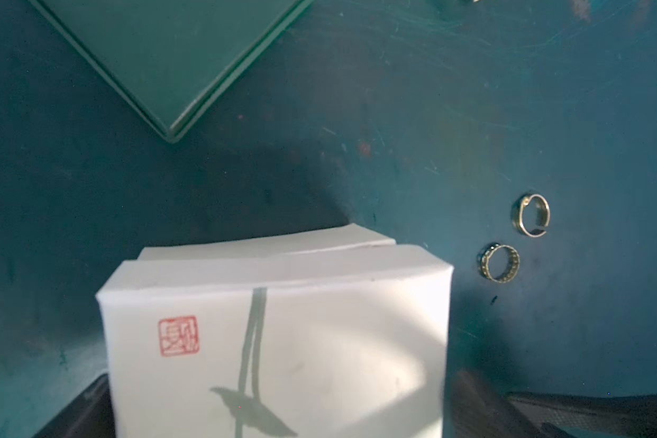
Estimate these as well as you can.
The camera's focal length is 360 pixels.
Q1. In which direction and by how much should the end effector translate sideways to align with the green leaf drawing seen at [247, 409]? Answer in a sentence.
A1. Measured left/right from the fingertips, the green leaf drawing seen at [247, 409] sits 9 millimetres left.

